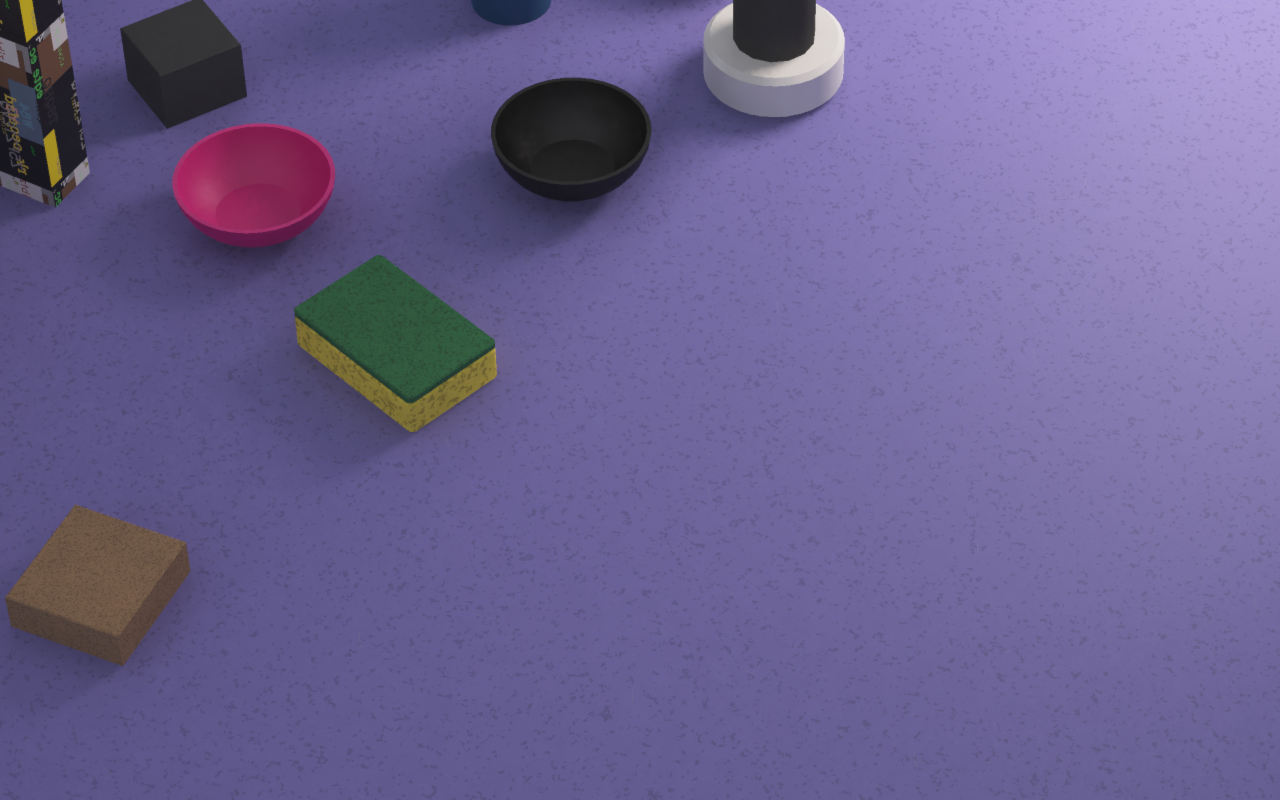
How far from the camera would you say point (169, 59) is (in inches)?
94.90

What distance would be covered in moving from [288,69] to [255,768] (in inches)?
23.71

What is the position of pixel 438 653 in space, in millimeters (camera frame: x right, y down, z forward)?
(-117, 147, 2113)

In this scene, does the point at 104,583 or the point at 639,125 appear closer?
the point at 104,583

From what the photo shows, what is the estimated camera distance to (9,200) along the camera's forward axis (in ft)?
7.830

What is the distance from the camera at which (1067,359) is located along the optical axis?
2.273m

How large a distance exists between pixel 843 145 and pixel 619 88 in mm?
153

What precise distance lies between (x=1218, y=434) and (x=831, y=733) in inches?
13.26

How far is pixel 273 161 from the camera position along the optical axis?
2.390 m

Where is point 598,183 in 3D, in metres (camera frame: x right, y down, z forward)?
(-0.027, -0.139, 2.340)

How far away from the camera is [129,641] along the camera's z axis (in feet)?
6.910

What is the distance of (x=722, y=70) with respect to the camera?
7.941ft

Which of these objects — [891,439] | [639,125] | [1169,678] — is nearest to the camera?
[1169,678]

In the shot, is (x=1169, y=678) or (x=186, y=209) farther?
(x=186, y=209)

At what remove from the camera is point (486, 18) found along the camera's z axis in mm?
2506

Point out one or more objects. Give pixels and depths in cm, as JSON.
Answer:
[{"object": "box", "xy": [98, 584], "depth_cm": 211.7}]

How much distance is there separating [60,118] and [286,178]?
152 millimetres

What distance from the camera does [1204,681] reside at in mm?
2091
